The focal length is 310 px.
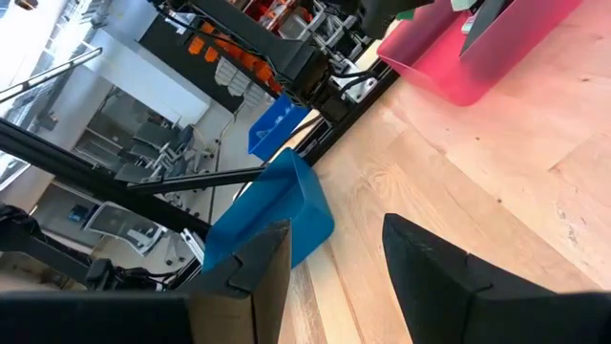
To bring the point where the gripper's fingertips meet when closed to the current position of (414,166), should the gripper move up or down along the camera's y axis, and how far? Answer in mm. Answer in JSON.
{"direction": "up", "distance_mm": 29}

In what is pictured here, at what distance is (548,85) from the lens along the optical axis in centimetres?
31.3

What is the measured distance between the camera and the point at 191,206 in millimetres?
3557

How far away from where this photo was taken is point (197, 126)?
4.662m

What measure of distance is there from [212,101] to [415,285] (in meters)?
4.909

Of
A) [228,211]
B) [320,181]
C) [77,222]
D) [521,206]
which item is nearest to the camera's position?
[521,206]

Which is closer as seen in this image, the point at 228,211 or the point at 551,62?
the point at 551,62

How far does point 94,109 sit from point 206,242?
4675 millimetres

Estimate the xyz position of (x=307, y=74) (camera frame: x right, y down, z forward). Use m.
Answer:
(0.003, -0.158, 0.487)

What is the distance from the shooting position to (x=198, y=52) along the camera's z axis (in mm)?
2416

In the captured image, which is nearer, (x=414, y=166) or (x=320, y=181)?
(x=414, y=166)

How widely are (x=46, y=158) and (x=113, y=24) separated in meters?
4.580

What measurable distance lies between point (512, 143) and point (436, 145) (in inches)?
3.44

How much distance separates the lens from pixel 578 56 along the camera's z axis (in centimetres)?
30.5

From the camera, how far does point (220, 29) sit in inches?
19.61

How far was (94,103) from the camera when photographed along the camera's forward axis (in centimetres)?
422.5

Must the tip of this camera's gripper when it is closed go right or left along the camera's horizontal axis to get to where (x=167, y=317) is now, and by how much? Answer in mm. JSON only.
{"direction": "left", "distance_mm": 27}

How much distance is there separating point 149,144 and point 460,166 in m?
4.626

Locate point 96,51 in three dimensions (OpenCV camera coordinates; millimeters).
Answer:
(-2790, -1647, 4090)

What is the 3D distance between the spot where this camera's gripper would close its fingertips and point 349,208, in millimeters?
341

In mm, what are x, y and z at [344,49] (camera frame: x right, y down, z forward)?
(258, -855, 2107)

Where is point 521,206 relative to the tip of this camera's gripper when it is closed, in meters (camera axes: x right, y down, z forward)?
(0.179, 0.010, 0.162)

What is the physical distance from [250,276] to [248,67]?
2574 millimetres

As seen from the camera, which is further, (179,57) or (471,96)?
(179,57)

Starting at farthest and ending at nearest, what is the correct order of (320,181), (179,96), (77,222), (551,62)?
(179,96) > (77,222) > (320,181) > (551,62)

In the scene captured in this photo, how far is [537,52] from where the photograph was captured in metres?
0.343

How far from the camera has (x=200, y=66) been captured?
4.217 m
